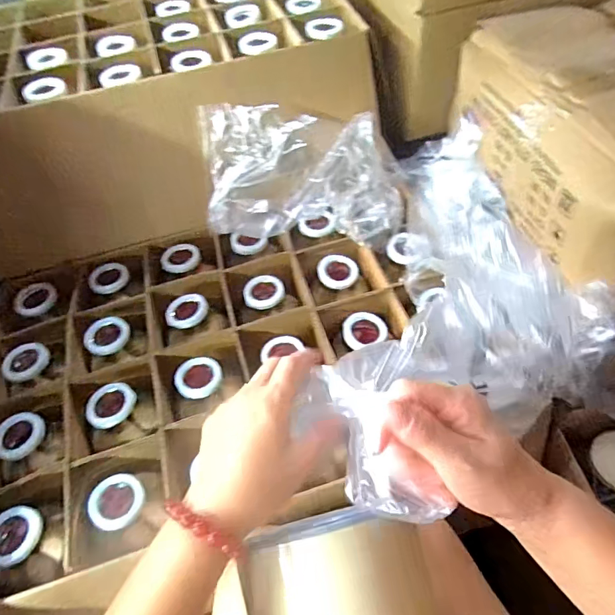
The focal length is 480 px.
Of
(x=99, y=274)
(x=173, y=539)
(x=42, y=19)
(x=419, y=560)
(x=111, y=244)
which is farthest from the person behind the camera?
(x=42, y=19)

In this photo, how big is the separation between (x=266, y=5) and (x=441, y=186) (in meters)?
0.466

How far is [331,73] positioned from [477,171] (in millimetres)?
282

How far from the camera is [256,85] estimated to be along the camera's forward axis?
0.752 meters

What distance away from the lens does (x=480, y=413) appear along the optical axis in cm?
27.4

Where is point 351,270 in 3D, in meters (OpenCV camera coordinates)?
(0.064, -0.054, 0.693)

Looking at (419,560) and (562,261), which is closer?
(419,560)

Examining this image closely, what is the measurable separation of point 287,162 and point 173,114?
0.627 ft

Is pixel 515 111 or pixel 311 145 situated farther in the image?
pixel 311 145

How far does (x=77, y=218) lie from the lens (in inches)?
30.92

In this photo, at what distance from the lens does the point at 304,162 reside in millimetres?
764

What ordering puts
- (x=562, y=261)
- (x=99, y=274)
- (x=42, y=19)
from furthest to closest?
1. (x=42, y=19)
2. (x=99, y=274)
3. (x=562, y=261)

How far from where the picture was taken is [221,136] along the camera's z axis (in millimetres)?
721

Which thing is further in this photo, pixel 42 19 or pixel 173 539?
pixel 42 19

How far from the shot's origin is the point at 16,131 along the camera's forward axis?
664mm

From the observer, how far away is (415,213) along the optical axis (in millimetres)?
726

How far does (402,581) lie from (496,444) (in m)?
0.130

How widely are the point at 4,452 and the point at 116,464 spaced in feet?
0.512

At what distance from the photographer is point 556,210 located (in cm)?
58.6

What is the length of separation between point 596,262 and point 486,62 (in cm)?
35.0

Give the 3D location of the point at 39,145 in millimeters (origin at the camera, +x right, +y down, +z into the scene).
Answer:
(-389, -235, 693)

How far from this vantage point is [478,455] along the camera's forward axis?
0.266m

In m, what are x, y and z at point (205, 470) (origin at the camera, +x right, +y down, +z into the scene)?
(-0.067, 0.107, 0.314)
